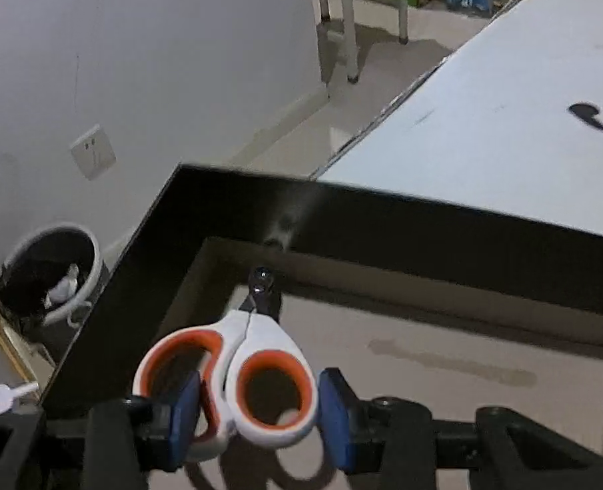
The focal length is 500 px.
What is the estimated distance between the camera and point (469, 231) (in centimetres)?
16.5

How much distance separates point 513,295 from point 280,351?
0.330 ft

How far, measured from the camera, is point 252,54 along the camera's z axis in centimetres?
118.0

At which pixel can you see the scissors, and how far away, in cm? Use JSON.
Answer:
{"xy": [234, 375], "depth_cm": 13.0}

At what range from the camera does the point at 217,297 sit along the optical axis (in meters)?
0.218

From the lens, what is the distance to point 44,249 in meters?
0.928

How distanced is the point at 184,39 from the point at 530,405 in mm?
1034

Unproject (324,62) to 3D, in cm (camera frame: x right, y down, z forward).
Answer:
(7.9, -58.8, 152.9)

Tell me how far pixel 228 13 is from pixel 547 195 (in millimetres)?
1002

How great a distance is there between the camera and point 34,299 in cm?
89.6

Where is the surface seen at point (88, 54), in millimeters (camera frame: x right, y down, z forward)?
(-407, -374, 851)

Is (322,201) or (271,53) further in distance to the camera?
(271,53)

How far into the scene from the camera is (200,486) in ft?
0.565

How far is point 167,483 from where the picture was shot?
0.570ft

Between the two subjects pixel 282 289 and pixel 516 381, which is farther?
pixel 282 289

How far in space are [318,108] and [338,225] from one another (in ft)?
4.469

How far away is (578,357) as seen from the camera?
0.187 meters

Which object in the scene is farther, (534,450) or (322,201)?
(322,201)
